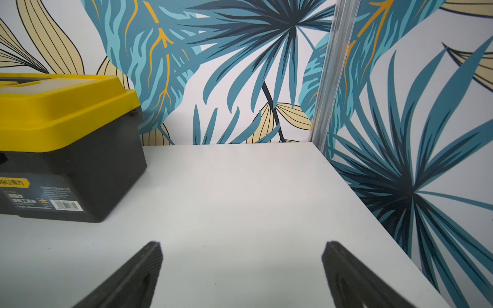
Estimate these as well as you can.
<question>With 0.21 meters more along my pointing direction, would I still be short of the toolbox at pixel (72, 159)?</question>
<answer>No.</answer>
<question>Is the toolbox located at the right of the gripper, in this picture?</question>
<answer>No.</answer>
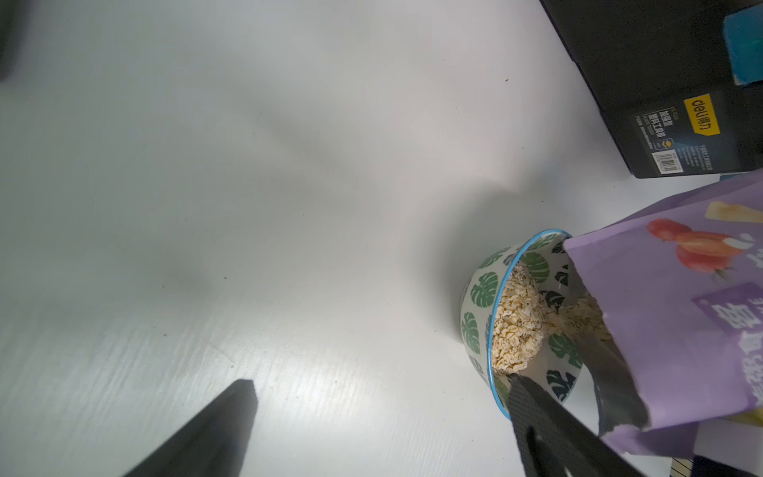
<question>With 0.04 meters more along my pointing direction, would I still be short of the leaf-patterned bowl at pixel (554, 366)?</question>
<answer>Yes.</answer>
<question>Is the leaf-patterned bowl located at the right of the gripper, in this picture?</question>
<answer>Yes.</answer>
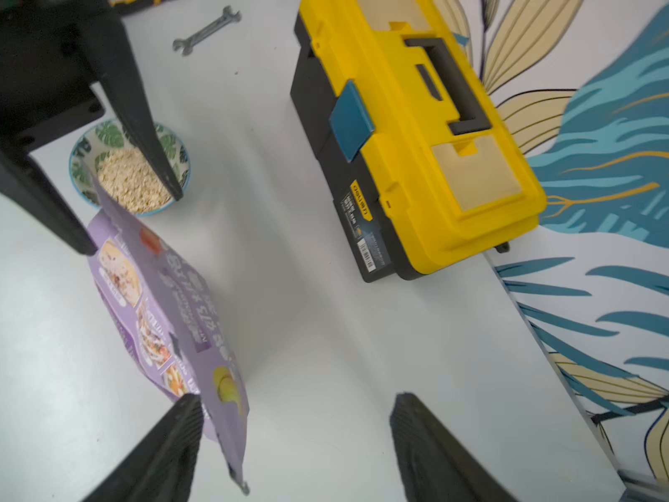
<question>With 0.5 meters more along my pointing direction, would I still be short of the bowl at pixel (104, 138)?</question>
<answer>No.</answer>
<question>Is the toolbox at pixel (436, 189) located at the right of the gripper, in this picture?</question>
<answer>Yes.</answer>
